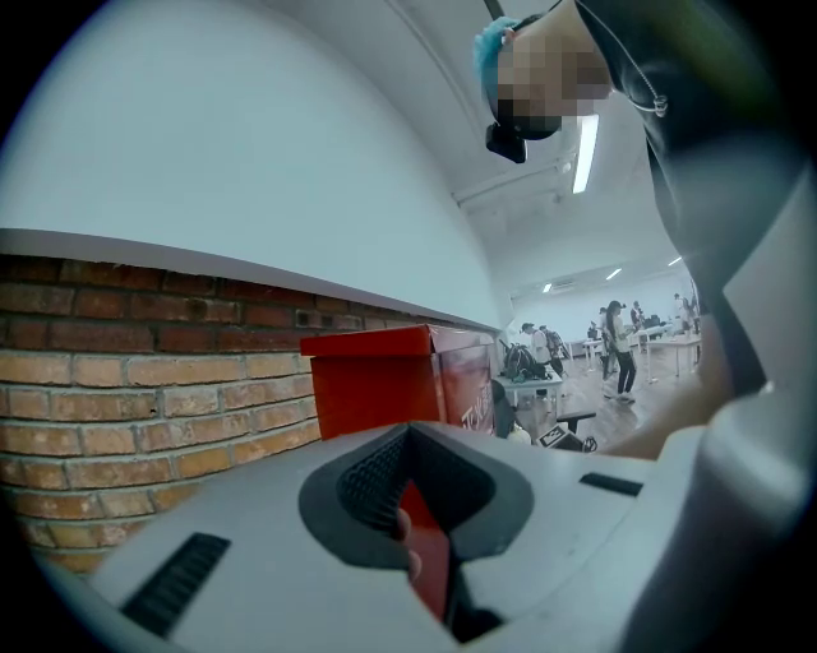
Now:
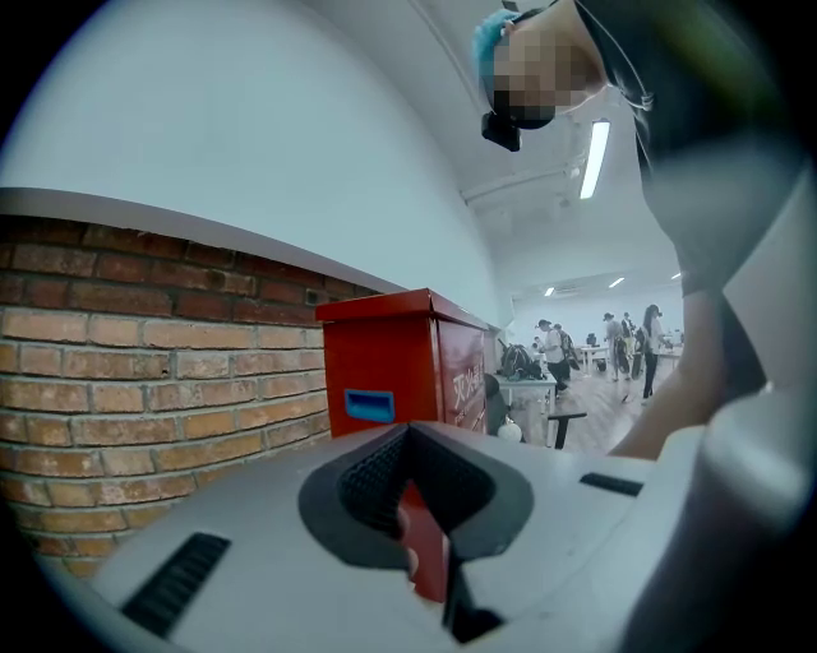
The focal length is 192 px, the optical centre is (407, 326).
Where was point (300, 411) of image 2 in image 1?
[298, 440]
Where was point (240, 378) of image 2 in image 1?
[231, 412]
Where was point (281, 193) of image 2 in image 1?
[258, 210]
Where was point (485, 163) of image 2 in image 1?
[476, 164]
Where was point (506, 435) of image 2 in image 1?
[514, 440]
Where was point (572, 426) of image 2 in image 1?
[580, 426]
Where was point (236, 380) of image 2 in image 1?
[227, 415]
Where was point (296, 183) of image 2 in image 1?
[275, 197]
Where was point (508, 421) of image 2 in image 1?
[516, 428]
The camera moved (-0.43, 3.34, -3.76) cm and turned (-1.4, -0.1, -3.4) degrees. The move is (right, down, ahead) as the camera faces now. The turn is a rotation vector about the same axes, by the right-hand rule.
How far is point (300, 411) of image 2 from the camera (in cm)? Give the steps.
Same point in image 1: (298, 440)
Lens distortion: too large to triangulate
Depth by eye ≈ 43.2 cm
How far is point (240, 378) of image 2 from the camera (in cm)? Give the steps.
Same point in image 1: (231, 412)
Lens distortion: too large to triangulate
Depth by eye ≈ 32.9 cm
